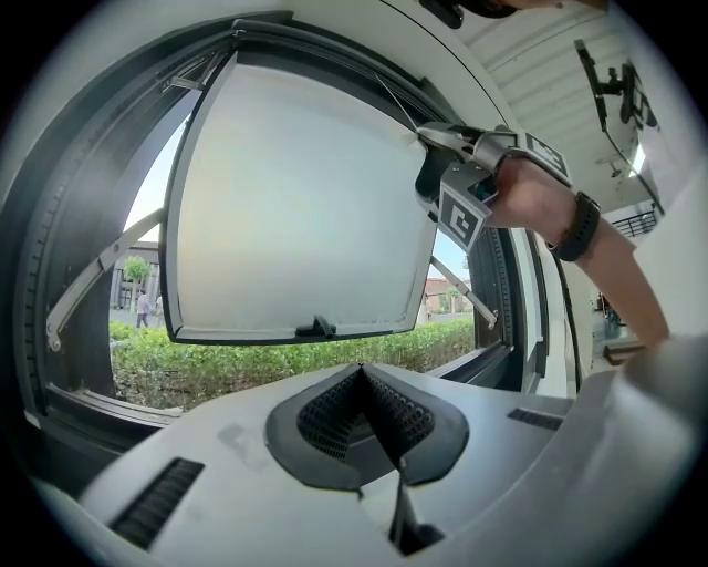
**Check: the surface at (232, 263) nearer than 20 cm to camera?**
Nope

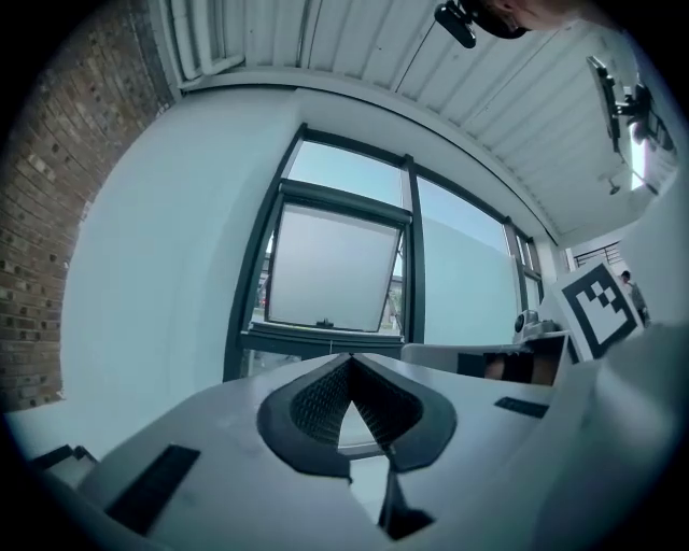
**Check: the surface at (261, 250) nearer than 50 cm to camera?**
Nope

